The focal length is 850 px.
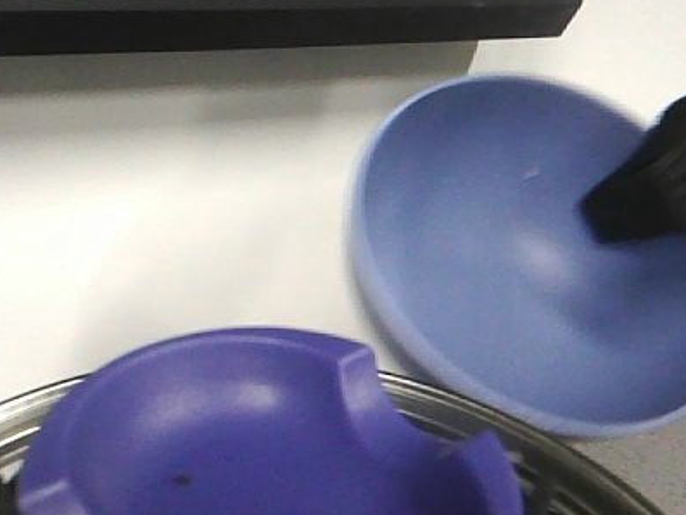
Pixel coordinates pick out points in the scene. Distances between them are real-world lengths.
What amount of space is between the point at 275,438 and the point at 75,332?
341mm

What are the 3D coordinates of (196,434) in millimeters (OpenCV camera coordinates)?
(-21, 26, 123)

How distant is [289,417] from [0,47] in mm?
248

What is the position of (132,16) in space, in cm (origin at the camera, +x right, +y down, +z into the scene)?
(-8.3, -9.5, 33.5)

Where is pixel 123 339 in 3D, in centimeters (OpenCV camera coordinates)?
(-12.0, 4.5, 45.6)

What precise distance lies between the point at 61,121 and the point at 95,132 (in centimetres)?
1.8

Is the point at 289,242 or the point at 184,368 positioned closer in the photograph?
the point at 184,368

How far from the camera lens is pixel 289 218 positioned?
1.618 feet

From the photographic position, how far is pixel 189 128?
1.443 ft

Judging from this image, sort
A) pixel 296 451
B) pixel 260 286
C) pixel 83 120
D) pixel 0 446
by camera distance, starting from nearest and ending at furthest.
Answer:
pixel 296 451 → pixel 0 446 → pixel 83 120 → pixel 260 286

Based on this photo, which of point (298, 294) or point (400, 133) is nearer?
point (400, 133)

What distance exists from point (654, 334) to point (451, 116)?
108 millimetres

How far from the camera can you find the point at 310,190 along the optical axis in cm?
49.6

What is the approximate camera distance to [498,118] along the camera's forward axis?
33.2 cm

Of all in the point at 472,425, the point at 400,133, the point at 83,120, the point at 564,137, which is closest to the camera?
the point at 472,425

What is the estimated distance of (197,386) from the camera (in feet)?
0.417

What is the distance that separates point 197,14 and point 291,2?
0.150 ft

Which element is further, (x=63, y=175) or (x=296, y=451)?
(x=63, y=175)

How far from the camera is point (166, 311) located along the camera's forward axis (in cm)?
46.6

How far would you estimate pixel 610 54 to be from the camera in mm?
599

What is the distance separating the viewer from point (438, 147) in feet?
1.072

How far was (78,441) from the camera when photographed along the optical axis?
111 millimetres

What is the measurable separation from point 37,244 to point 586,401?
0.868 ft
